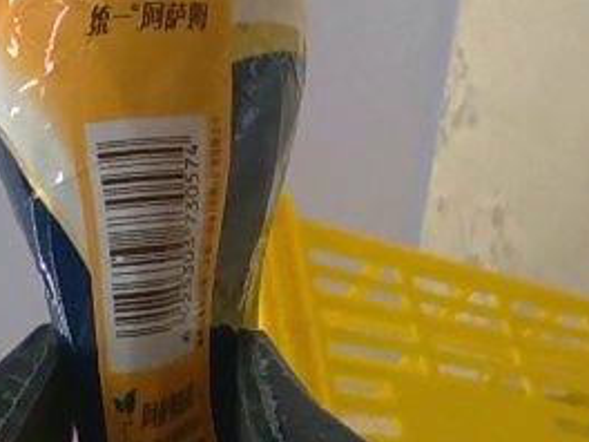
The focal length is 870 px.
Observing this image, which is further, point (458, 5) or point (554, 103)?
point (458, 5)

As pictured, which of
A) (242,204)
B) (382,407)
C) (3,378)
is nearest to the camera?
(3,378)

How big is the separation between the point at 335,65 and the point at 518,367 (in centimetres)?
37.8

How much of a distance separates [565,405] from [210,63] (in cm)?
29.7

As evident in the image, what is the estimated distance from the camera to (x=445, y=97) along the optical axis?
0.71 m

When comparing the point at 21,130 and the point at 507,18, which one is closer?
the point at 21,130

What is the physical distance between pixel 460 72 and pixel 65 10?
0.60 meters

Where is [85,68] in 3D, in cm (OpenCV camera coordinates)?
(-3.0, -2.2, 12.0)

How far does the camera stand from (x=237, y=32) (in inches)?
5.06

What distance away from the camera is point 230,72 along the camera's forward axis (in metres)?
0.13

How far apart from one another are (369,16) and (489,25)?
3.80 inches

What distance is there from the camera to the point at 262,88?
13.3cm

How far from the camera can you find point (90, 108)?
0.398 feet

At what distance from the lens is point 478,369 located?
36.6 centimetres

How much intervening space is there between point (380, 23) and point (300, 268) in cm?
40.7

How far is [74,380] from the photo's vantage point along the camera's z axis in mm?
124

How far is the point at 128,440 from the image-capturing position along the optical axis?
12.9 centimetres

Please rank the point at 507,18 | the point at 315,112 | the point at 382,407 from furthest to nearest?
the point at 315,112
the point at 507,18
the point at 382,407

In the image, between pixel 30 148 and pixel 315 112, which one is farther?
pixel 315 112

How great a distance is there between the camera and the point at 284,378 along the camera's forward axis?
0.378 feet

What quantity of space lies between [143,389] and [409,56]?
62.5 centimetres

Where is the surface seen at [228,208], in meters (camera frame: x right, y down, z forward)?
(-0.010, -0.002, 0.131)

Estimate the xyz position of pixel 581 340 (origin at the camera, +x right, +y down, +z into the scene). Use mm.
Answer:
(129, 54, 410)
